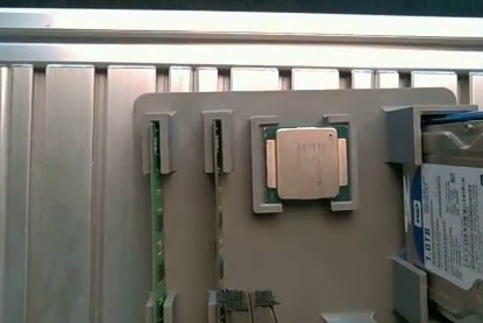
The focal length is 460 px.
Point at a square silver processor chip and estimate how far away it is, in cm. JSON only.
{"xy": [305, 149], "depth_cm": 27.7}
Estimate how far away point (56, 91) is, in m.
0.30
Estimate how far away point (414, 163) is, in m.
0.26
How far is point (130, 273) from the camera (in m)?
0.29
